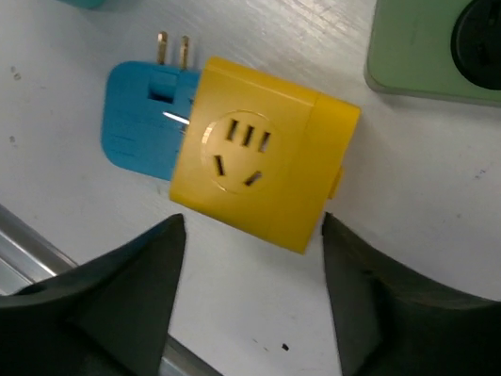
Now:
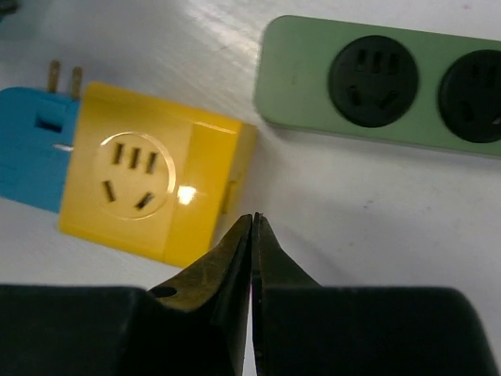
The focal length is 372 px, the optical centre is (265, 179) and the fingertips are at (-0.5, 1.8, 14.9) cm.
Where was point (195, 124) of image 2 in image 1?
[313, 108]
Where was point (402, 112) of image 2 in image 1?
out of view
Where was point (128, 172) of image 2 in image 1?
[240, 149]
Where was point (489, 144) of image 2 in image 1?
out of view
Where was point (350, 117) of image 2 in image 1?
[475, 78]
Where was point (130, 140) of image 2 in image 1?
[245, 118]
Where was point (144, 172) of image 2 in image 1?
[256, 151]
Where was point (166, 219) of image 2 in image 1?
[273, 198]
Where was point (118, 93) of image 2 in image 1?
[235, 70]
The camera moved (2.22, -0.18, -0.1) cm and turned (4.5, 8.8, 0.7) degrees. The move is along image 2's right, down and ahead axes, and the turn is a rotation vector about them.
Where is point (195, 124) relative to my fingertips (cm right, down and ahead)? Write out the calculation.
In image 1: (313, 108)
Lens distortion: small
Without the rotation = (313, 108) rotated by (-4.5, -8.8, -0.7) degrees = (255, 138)
Disparity in x = 255 - 195 = 60 px
Pixels from centre = 255 - 265 = -10 px
Depth = (focal length · move right - pixels from centre · move ahead) / disparity = (372 · 2.22 - (-10) · (-0.1)) / 60 = (825.84 - 1) / 60 = 824.84 / 60 = 13.7 cm
Right of the camera = (x - centre x) · depth / focal length = (195 - 265) · 13.7 / 372 = -2.6 cm
Down from the camera = (y - centre y) · depth / focal length = (124 - 179) · 13.7 / 372 = -2.0 cm
From the fingertips = (right, down, depth) - fingertips = (-2.6, -2.0, 13.7) - (-0.5, 1.8, 14.9) = (-2.1, -3.8, -1.2) cm
If I closed now, would that point be between the fingertips? no
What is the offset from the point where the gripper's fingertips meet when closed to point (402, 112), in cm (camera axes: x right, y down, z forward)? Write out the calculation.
In image 1: out of view, so can't triangulate
Depth by eye ≈ 15.0 cm
Right of the camera = (x - centre x) · depth / focal length = (402 - 265) · 15.0 / 372 = 5.5 cm
Down from the camera = (y - centre y) · depth / focal length = (112 - 179) · 15.0 / 372 = -2.7 cm
From the fingertips = (right, down, depth) - fingertips = (5.5, -2.7, 15.0) - (-0.5, 1.8, 14.9) = (6.0, -4.5, 0.1) cm
If I closed now, would that point be between the fingertips? no
